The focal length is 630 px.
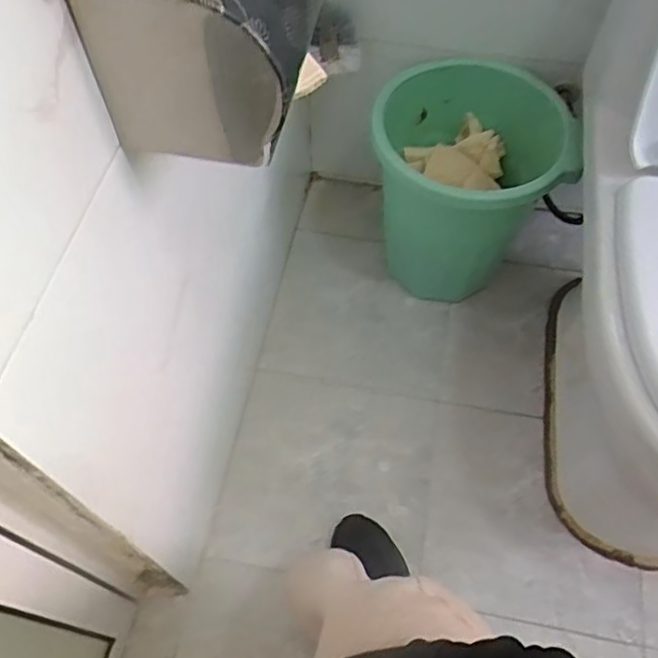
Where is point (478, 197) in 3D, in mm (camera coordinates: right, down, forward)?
(198, -175, 843)

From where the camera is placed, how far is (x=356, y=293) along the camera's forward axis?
3.725 feet

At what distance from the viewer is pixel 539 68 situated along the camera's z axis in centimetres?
91.4

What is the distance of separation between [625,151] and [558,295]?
1.415 ft

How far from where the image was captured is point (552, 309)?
109.0 centimetres

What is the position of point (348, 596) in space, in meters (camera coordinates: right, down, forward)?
(0.014, 0.194, 0.460)

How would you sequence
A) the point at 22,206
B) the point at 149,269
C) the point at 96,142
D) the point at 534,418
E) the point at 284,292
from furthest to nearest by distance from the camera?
the point at 284,292
the point at 534,418
the point at 149,269
the point at 96,142
the point at 22,206

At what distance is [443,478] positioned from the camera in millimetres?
959

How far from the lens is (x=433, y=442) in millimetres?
982

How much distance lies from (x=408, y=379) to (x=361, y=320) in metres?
0.136

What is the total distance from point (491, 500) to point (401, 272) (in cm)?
39.7

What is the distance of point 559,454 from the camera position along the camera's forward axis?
37.84 inches

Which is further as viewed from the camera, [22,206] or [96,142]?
[96,142]

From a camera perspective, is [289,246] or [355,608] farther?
[289,246]

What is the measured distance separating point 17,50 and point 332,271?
2.724 ft

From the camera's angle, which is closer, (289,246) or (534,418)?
(534,418)

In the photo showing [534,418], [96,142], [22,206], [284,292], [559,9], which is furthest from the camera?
[284,292]

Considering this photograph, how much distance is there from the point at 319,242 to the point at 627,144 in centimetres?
57.4

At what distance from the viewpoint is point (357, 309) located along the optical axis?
3.688 ft

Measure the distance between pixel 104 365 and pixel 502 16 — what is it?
76.5 cm

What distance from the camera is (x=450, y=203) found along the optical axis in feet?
2.888

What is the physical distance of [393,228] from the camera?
1024mm

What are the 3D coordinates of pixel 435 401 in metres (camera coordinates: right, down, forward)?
(0.175, 0.118, 1.042)
